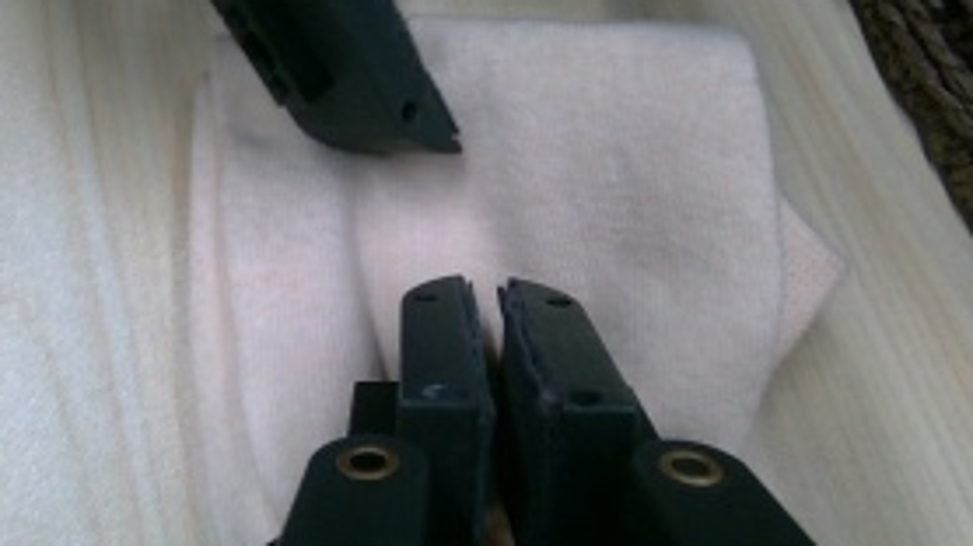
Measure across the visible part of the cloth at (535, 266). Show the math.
Actual size ≈ 9.2 cm
Endpoints: (193, 304), (813, 237)
Size in pixels = √((813 - 193)² + (304 - 237)²) = 624 px
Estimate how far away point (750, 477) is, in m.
0.064
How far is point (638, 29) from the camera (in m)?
0.103
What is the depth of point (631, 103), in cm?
9.9
